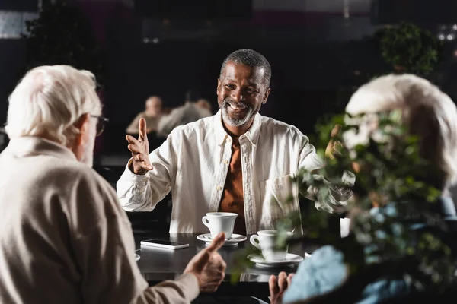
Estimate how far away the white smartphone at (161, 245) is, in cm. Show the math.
Edge pixels: (140, 242), (189, 246)
Real span across the view ≈ 18.2 cm
Apparent span = √((189 - 140)² + (246 - 242)²) = 49 px
Focal length ≈ 620 px
Distance = focal length · real span / apparent span = 620 · 18.2 / 49 = 230.3 cm
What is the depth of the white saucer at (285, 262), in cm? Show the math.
Edge pixels: (249, 260), (303, 258)
Real span across the view ≈ 17.2 cm
Apparent span = √((303 - 249)² + (260 - 258)²) = 54 px
Distance = focal length · real span / apparent span = 620 · 17.2 / 54 = 197.5 cm
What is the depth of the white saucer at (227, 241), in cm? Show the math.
Edge pixels: (196, 238), (246, 239)
Real span across the view ≈ 19.4 cm
Apparent span = √((246 - 196)² + (239 - 238)²) = 50 px
Distance = focal length · real span / apparent span = 620 · 19.4 / 50 = 240.6 cm
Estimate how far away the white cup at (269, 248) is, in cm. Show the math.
Edge pixels: (260, 230), (280, 261)
Real span across the view ≈ 11.9 cm
Apparent span = √((280 - 260)² + (261 - 230)²) = 37 px
Distance = focal length · real span / apparent span = 620 · 11.9 / 37 = 199.4 cm
